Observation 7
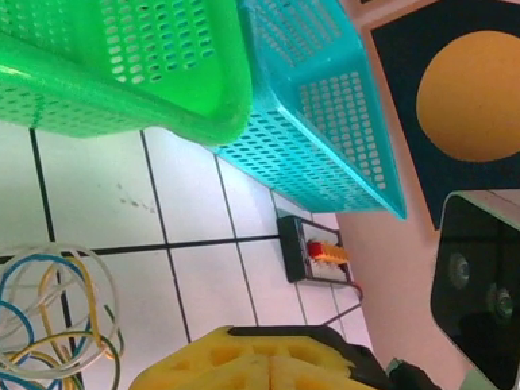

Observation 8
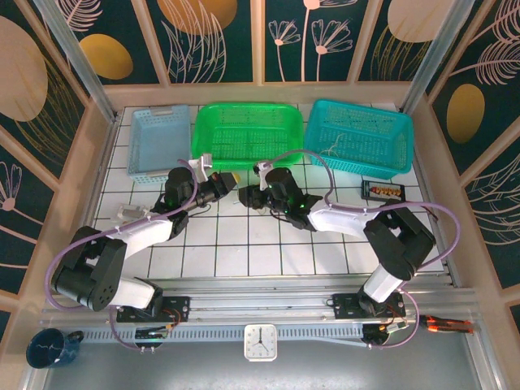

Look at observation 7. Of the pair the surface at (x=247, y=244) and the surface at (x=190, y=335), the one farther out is the surface at (x=247, y=244).
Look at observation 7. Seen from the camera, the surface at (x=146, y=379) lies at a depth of 141 mm.
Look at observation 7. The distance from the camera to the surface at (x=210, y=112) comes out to 292 mm.
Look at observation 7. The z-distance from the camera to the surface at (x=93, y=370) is 278 mm.
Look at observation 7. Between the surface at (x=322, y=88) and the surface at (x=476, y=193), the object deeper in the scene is the surface at (x=322, y=88).
